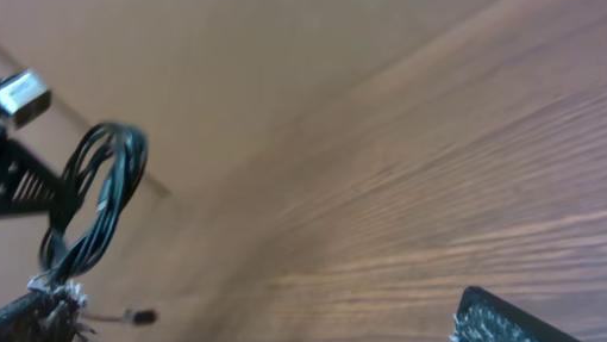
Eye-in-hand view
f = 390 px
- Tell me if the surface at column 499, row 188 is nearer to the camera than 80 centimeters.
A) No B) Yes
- B) Yes
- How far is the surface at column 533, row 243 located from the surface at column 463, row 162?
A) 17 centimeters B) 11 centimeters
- B) 11 centimeters
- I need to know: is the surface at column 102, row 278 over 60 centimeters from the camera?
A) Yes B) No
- A) Yes
